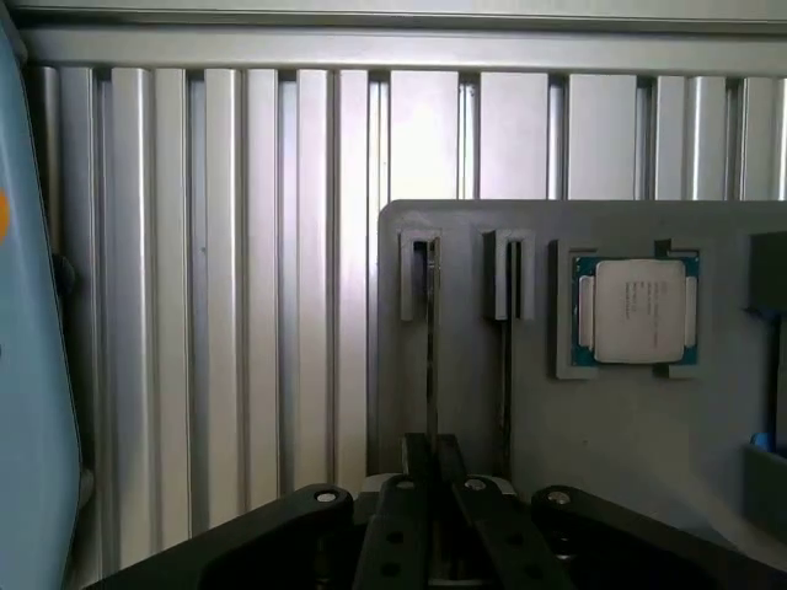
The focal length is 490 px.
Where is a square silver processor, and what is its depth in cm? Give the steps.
Location: (637, 325)
Edge pixels: (581, 311), (685, 311)
Size in the image = 685 - 581 = 104 px
True size: about 4.3 cm
Distance = focal length * true size / size in the image = 490 * 4.3 / 104 = 20.3 cm
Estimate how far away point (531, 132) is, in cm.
21.2
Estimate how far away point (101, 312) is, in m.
0.21
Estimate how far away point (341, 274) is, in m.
0.21
